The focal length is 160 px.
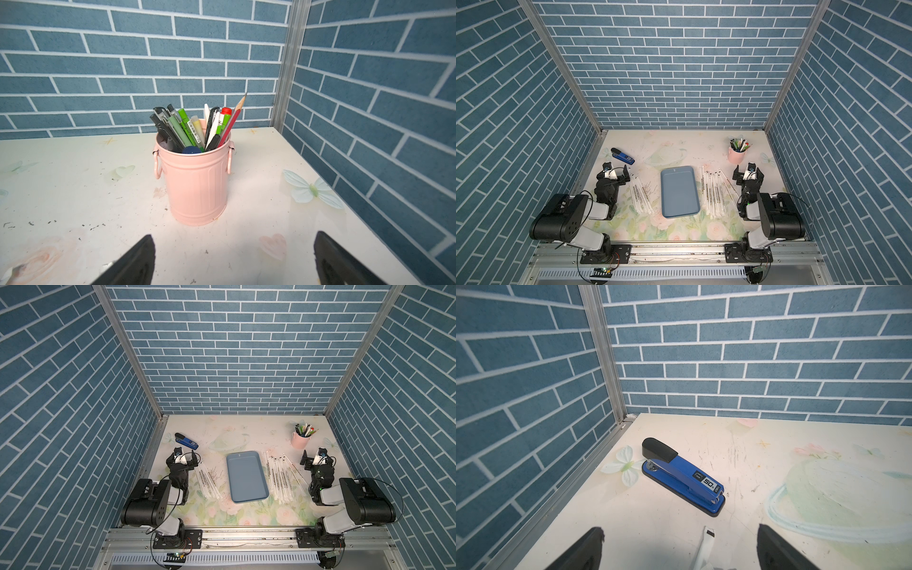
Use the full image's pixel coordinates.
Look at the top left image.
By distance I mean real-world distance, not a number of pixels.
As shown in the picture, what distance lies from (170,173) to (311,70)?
1.309ft

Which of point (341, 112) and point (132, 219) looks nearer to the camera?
point (132, 219)

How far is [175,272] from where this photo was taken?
186 millimetres

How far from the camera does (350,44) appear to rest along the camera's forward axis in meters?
0.30

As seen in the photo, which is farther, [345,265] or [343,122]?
[343,122]

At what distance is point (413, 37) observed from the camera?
21.0cm

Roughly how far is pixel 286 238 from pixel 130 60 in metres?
0.47

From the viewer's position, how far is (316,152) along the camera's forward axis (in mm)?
399

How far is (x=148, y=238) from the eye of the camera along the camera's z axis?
8.9 cm

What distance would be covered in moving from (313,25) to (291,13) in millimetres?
63

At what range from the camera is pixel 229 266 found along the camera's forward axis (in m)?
0.20

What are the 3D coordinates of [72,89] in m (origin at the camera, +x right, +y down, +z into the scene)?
(-0.388, -0.132, 0.398)

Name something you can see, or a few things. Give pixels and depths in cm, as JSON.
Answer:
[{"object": "pink metal pen cup", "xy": [195, 182], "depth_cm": 19.4}]

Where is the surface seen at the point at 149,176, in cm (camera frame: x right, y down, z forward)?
(-15.4, 5.6, 31.2)

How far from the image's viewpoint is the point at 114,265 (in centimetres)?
7.1

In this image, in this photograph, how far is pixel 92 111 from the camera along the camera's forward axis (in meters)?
0.43

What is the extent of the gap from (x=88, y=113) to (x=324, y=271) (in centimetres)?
56.6

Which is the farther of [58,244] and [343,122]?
[343,122]
